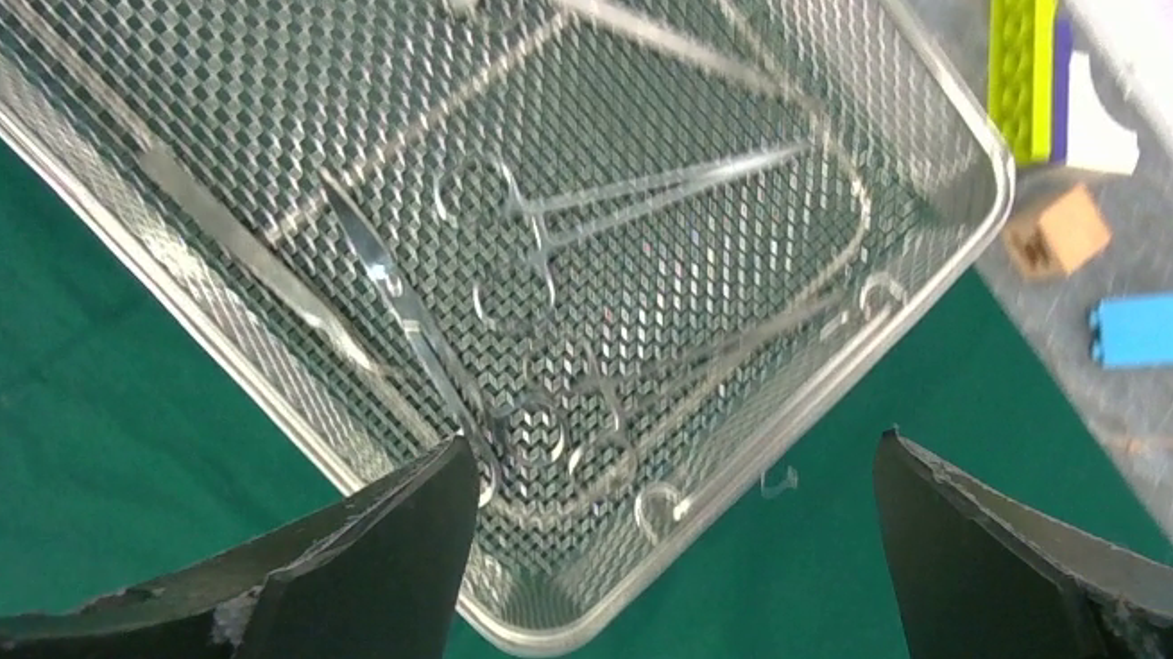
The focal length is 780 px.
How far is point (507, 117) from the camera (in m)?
0.306
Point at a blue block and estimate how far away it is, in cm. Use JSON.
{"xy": [1141, 325], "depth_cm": 36.8}
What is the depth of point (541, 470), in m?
0.309
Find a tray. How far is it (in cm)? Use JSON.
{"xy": [256, 95], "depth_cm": 28.0}
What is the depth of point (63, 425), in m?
0.264
